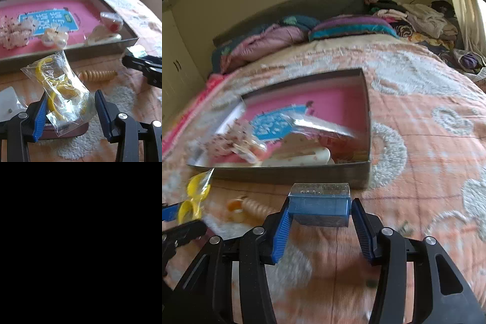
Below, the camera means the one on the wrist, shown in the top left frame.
Measured point to point, the spot at pixel 107,83 and the dark red case at 77,131 are 9.7 centimeters apart.
Straight-line distance, the spot at pixel 70,121 to the spot at pixel 70,75: 4.6 centimeters.
Between the spot at pixel 119,47 and the dark red case at 77,131, the one lying at greater depth is the spot at pixel 119,47.
